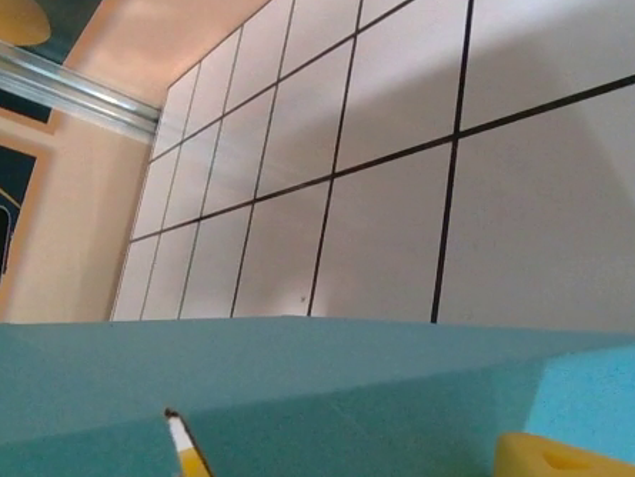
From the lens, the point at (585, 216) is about 20 centimeters away.
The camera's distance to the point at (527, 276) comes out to 21 centimeters.
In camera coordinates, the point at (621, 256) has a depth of 18 centimeters.
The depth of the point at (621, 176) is 19 centimeters.
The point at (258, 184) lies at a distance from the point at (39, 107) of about 45 centimeters.
